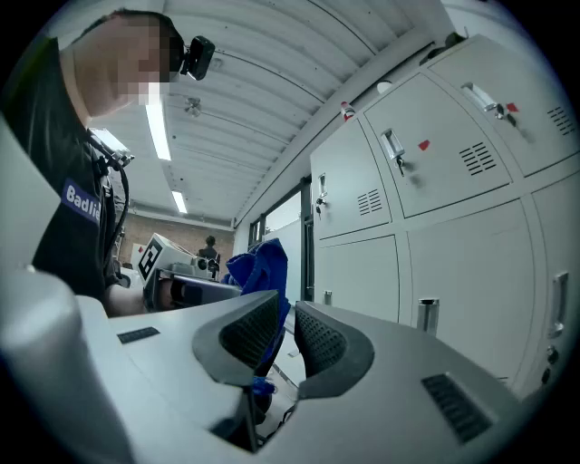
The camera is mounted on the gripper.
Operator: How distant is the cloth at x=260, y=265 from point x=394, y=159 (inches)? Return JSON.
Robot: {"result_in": 16.3}
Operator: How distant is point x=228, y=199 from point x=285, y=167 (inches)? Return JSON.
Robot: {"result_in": 74.0}
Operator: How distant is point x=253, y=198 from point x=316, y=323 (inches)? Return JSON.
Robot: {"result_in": 119.0}
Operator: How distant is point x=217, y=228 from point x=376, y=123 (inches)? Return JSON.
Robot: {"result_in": 169.3}
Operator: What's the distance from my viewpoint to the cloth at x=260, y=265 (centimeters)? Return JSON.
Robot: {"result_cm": 12.7}
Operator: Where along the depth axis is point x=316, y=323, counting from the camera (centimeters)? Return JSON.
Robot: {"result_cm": 7.5}
